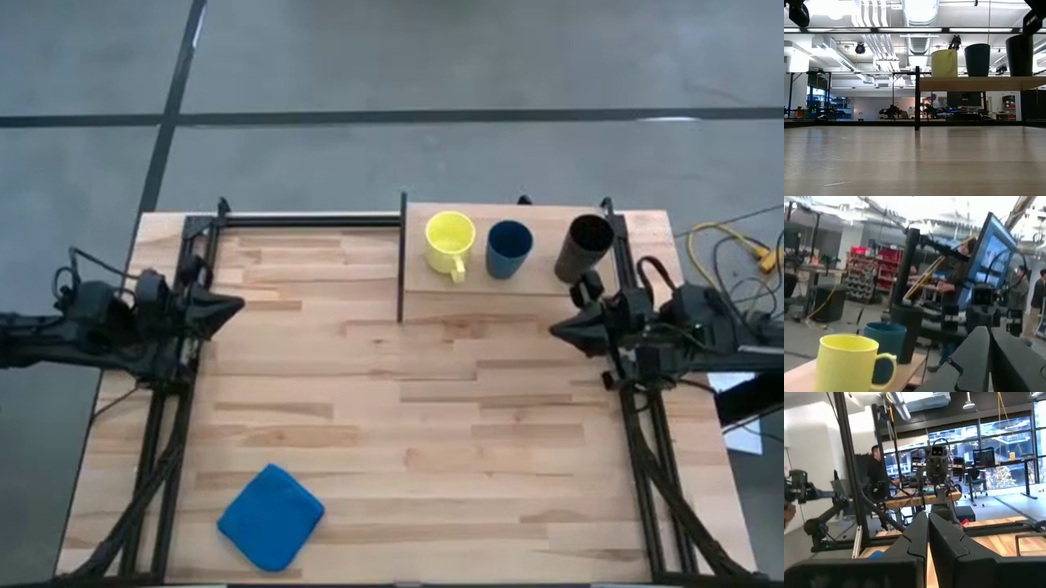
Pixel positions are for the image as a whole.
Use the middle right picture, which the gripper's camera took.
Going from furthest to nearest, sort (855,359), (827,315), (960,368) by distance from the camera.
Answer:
(827,315), (855,359), (960,368)

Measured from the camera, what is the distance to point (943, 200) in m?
4.637

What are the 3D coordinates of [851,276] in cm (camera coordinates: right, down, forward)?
(-100.4, -28.9, 479.4)

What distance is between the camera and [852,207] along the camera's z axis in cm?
493.3

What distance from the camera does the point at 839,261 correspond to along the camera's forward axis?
16.546 feet

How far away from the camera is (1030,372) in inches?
2.55

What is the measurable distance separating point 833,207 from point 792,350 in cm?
293.7

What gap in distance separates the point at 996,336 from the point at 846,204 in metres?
5.204

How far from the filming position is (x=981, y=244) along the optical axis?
1.089 meters

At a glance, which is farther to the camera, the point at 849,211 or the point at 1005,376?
the point at 849,211

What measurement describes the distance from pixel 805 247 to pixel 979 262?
4361 mm

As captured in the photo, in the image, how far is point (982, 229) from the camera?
1.071 m

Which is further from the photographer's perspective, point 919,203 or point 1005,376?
point 919,203

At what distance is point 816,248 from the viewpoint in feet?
16.406

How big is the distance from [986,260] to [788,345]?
2.317 metres

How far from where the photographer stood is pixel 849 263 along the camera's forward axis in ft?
15.738

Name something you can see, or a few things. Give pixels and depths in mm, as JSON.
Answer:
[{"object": "yellow mug", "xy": [849, 363], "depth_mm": 420}]

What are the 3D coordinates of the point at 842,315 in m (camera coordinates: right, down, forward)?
(-0.979, 0.303, 4.086)
